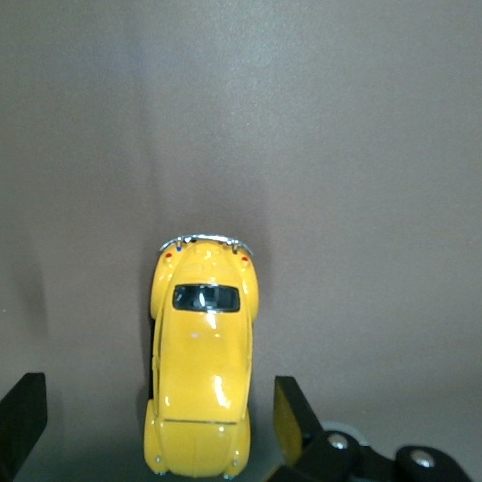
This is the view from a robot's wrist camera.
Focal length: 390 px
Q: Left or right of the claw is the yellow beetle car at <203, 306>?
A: right
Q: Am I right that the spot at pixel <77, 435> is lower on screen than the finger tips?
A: yes
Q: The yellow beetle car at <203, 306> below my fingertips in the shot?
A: no
